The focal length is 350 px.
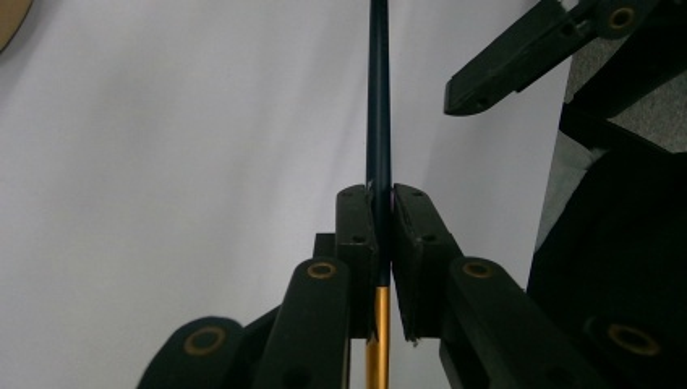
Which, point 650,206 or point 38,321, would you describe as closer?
point 38,321

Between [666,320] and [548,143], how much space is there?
162 millimetres

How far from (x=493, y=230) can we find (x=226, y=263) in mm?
147

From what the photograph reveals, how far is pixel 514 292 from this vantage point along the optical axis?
0.06 metres

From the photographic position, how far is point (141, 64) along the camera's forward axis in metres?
0.20

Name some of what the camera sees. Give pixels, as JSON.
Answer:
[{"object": "slim dark blue pencil", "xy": [376, 104]}]

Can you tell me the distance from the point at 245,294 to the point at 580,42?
6.71 inches

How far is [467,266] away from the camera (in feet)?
0.23

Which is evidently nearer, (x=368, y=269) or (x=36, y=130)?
(x=368, y=269)

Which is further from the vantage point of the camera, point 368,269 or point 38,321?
point 38,321

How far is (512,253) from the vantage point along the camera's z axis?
0.20m

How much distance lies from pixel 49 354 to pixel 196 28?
186mm

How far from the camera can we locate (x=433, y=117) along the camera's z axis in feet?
0.68

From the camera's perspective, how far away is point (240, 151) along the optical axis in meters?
0.19

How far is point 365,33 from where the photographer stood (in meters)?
0.21

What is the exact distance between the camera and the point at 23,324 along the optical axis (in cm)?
16.8

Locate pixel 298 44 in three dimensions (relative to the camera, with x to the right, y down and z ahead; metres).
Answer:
(-0.027, -0.090, 0.209)

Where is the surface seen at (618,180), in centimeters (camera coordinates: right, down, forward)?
(25.9, -1.3, 33.0)
